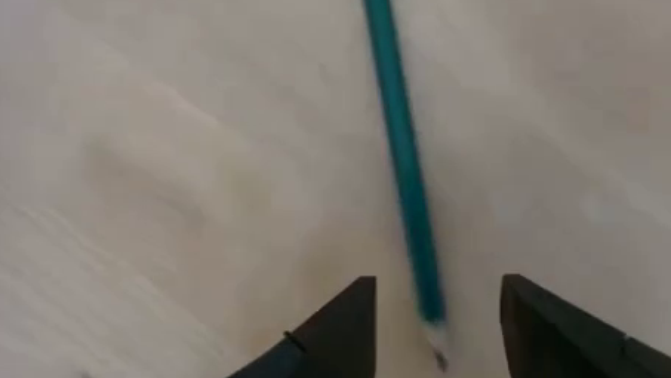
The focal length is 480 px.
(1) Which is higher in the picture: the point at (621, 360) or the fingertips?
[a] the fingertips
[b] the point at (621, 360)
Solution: a
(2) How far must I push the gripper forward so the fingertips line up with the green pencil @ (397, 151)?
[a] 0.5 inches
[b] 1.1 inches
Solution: b
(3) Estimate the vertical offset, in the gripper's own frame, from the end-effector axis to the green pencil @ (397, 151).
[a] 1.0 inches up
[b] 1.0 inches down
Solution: a
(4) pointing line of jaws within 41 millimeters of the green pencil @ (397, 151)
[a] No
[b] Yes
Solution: b
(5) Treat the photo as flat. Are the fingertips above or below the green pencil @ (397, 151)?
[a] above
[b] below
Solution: b
